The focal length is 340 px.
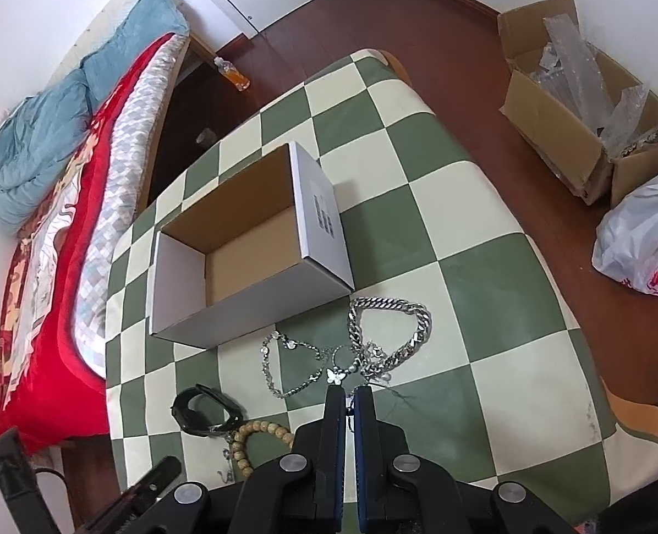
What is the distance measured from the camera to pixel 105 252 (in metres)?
0.612

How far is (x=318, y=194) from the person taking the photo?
10.88 inches

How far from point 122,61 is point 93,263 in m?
1.609

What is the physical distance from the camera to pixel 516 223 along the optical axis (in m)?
0.233

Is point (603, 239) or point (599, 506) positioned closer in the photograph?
point (599, 506)

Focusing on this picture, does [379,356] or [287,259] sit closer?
[379,356]

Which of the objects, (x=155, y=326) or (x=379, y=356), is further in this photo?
(x=155, y=326)

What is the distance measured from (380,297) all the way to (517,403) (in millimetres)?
130

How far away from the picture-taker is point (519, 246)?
222mm

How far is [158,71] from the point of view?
1.102 metres

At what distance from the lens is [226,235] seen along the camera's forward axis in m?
0.368

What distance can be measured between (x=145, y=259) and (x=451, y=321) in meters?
0.458

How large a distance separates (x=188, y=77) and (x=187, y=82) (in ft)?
0.110

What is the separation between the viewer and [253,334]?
0.313 m

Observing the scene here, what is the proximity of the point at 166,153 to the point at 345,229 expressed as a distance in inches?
69.96

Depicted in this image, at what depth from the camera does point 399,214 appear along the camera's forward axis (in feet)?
0.922

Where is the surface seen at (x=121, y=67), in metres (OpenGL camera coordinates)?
(-1.188, 1.187, -1.429)

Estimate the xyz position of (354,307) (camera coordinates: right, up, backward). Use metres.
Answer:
(0.020, -0.032, -0.268)

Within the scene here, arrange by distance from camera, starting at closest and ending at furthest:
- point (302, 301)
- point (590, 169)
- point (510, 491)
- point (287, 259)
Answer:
point (510, 491) < point (302, 301) < point (287, 259) < point (590, 169)

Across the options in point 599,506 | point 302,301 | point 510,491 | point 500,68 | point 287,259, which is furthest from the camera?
point 500,68

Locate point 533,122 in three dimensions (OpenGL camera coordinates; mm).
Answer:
(425, 324, -584)

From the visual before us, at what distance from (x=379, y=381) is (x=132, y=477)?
383 millimetres

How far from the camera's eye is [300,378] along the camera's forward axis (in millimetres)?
270
